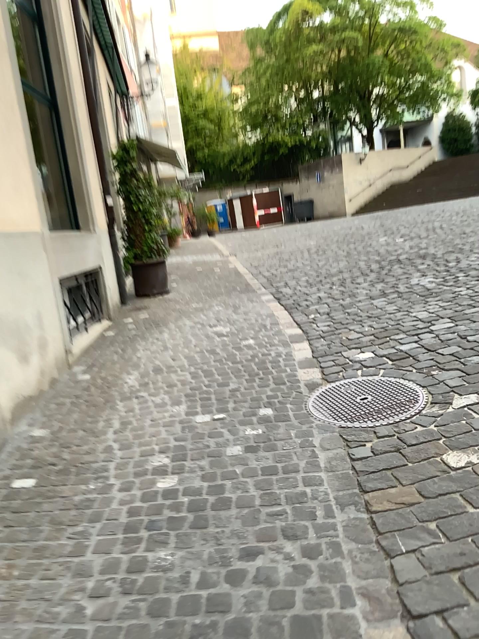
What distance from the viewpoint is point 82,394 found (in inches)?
152

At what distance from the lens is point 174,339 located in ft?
16.4

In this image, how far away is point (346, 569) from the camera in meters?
1.90

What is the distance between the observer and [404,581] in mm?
1811

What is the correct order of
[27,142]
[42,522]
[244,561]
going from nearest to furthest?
[244,561] < [42,522] < [27,142]

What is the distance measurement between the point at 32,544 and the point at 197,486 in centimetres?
74

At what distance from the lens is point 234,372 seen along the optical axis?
4000mm

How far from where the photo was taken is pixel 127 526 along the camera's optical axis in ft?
7.46

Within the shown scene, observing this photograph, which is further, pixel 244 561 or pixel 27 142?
pixel 27 142

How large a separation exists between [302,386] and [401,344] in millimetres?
969

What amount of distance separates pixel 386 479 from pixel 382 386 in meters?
1.04

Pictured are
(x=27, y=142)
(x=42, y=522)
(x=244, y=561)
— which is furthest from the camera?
(x=27, y=142)

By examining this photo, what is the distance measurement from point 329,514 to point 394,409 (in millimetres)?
1035

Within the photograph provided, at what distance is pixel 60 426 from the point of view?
11.0 feet

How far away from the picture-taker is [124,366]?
4367 millimetres

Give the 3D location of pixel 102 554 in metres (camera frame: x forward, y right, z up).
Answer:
(2.13, -0.55, -0.95)

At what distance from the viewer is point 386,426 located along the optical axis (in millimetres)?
2869

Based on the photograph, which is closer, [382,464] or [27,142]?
[382,464]

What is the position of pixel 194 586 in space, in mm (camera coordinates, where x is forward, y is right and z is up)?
(1897, -164, -959)

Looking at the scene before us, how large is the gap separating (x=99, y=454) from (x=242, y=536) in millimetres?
1123

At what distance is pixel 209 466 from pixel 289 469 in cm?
40

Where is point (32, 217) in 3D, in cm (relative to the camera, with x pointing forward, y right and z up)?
(397, -155, 75)
